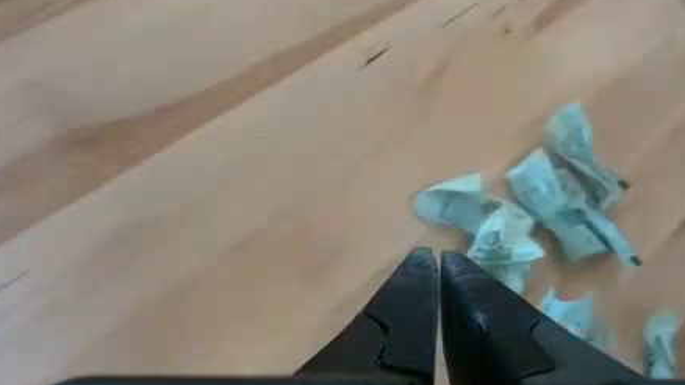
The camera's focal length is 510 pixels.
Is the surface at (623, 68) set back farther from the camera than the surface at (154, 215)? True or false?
true
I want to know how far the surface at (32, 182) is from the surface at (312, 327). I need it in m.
0.11 metres
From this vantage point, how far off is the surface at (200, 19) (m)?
0.20 metres
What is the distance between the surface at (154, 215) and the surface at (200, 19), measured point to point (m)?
0.08 metres
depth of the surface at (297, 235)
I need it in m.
0.21 metres
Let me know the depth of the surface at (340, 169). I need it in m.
0.21 metres
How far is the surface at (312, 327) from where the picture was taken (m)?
0.20 metres
